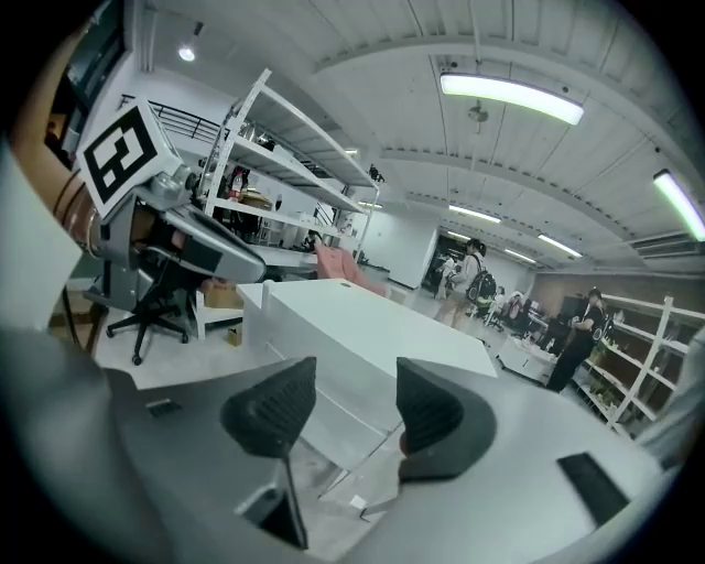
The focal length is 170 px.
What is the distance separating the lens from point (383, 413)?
246mm

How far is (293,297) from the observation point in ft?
1.734

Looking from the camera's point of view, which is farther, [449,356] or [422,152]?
[422,152]

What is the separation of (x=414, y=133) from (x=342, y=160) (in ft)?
4.788

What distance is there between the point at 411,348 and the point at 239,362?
1.181m

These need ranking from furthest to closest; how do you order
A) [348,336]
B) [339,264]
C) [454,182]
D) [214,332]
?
[454,182], [339,264], [214,332], [348,336]

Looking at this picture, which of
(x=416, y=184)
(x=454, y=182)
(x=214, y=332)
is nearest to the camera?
(x=214, y=332)

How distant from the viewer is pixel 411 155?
253.6cm

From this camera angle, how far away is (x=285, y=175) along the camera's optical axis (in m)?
1.463

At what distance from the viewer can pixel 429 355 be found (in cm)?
42.7

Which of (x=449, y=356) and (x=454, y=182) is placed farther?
(x=454, y=182)

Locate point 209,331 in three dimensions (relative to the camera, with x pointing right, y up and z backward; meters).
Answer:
(-1.204, -0.459, -1.086)

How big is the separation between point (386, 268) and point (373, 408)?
17.924 feet

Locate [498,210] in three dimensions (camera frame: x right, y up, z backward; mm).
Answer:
(3577, 1617, -3199)

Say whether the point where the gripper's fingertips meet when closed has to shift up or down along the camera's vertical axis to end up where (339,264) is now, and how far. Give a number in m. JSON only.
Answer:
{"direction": "up", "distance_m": 0.177}

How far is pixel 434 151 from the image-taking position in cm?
229.5

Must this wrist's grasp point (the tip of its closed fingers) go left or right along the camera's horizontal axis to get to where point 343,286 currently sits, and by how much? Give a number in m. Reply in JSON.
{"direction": "left", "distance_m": 0.050}

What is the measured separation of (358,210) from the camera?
7.607 feet

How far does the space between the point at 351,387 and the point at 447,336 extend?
0.498 metres

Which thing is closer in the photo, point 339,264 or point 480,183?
point 339,264

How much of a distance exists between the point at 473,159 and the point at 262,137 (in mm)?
2691

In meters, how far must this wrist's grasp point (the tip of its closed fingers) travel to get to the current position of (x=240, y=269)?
0.103

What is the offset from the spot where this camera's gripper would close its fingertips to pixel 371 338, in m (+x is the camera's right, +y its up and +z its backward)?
(0.055, -0.120, -0.332)

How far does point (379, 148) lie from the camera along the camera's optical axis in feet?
8.766

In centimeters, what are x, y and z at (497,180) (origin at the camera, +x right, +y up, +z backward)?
(229.8, 154.4, -194.9)

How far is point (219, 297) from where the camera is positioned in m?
1.107

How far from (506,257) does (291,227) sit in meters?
6.754
